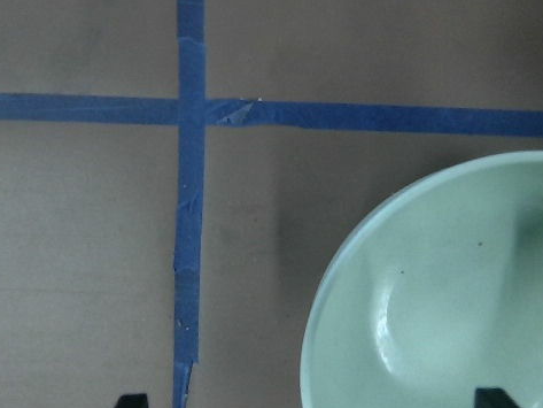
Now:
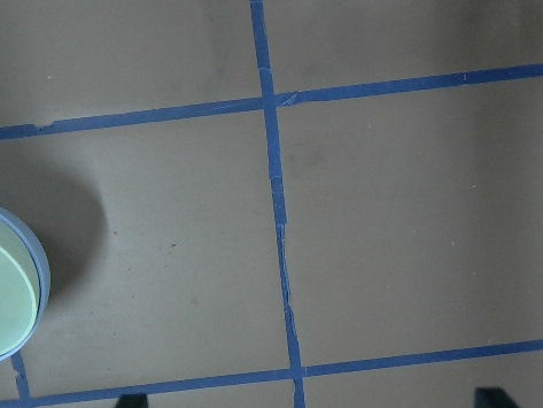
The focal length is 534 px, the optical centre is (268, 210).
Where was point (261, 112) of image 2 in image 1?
[173, 130]
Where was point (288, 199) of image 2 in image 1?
[207, 316]
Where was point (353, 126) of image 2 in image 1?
[359, 190]
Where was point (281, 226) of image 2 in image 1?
[185, 369]
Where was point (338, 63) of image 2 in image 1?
[348, 54]
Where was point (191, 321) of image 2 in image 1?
out of view
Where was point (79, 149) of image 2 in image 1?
out of view
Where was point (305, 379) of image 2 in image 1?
out of view
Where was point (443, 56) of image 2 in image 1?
out of view
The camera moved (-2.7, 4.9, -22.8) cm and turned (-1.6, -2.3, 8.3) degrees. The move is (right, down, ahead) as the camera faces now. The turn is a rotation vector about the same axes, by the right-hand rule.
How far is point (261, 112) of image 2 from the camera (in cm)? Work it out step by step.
Same point in image 1: (173, 130)
Lens distortion: small
Corrected for the turn = (173, 130) rotated by (1.6, 2.3, -8.3) degrees = (183, 128)
Parallax in x = 183 - 261 = -78 px
Pixels from centre = 183 - 268 = -85 px
Depth = (focal length · move right - pixels from centre · move ahead) / parallax = (534 · (-2.7) - (-85) · (-22.8)) / (-78) = (-1441.8 - 1938) / (-78) = -3379.8 / (-78) = 43.3 cm
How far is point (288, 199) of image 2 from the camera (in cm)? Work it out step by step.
Same point in image 1: (207, 316)
Lens distortion: small
Corrected for the turn = (207, 316) rotated by (1.6, 2.3, -8.3) degrees = (244, 306)
Parallax in y = 306 - 199 = 107 px
Pixels from centre = 306 - 210 = 96 px
Depth = (focal length · move down - pixels from centre · move ahead) / parallax = (534 · 4.9 - 96 · (-22.8)) / 107 = (2616.6 - (-2188.8)) / 107 = 4805.4 / 107 = 44.9 cm
